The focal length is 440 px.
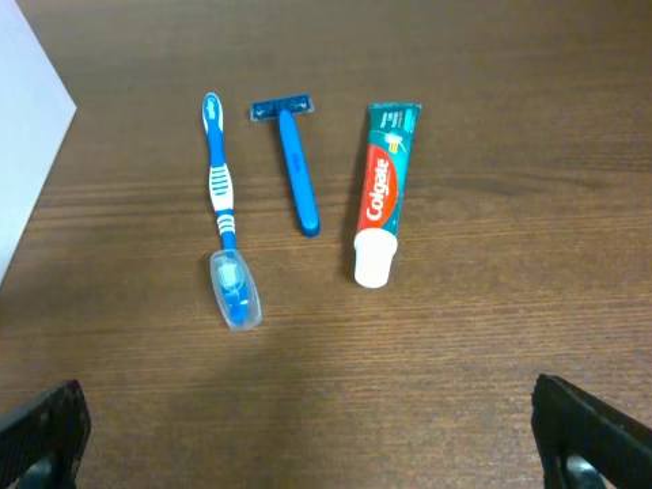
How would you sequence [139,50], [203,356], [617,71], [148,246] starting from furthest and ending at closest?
[139,50]
[617,71]
[148,246]
[203,356]

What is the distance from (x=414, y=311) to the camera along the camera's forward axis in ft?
0.722

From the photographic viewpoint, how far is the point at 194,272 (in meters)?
0.235

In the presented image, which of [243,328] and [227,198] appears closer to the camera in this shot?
[243,328]

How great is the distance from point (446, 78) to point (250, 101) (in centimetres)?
14.4

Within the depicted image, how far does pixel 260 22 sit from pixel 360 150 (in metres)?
0.184

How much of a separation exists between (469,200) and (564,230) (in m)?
0.052

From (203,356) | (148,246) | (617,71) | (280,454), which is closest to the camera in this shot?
(280,454)

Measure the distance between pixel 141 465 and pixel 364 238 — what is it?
142 mm

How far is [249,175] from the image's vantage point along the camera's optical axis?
0.903ft

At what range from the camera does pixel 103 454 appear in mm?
183

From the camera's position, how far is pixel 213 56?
13.91 inches

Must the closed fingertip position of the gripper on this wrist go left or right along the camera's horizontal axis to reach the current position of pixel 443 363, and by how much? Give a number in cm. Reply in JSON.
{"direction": "right", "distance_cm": 6.0}

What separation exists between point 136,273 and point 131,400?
0.069 metres

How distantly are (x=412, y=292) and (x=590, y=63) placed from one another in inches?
9.57

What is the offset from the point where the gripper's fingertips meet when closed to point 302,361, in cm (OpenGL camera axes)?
(-0.5, -2.0, -11.1)

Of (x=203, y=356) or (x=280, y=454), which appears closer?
(x=280, y=454)

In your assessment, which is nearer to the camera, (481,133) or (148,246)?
(148,246)

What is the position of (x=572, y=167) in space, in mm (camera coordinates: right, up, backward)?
(147, 46, -273)

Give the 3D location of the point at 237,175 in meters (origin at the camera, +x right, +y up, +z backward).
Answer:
(-0.056, 0.043, -0.275)

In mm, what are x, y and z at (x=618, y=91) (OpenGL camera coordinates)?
(200, 105, -313)

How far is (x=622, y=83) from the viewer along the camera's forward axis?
0.319m

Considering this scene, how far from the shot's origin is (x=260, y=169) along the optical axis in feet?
0.912

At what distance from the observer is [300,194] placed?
25.0 centimetres

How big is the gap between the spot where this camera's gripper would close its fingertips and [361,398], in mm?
109

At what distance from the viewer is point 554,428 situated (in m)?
0.089

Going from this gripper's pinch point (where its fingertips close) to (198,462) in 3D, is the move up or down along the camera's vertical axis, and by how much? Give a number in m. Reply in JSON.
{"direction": "down", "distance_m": 0.057}
